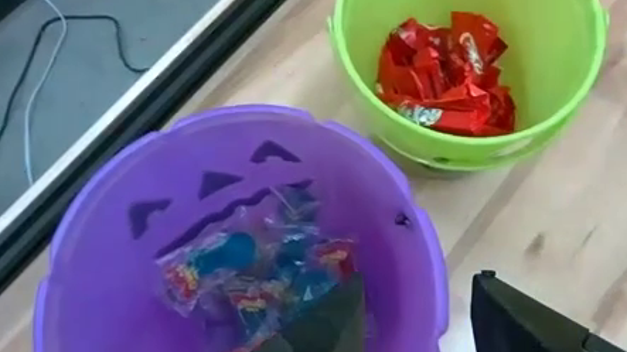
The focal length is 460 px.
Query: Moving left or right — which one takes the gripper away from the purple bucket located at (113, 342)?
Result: Right
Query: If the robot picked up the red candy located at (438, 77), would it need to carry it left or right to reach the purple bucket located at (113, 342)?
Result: Left
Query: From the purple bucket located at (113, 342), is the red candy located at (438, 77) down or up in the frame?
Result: Up
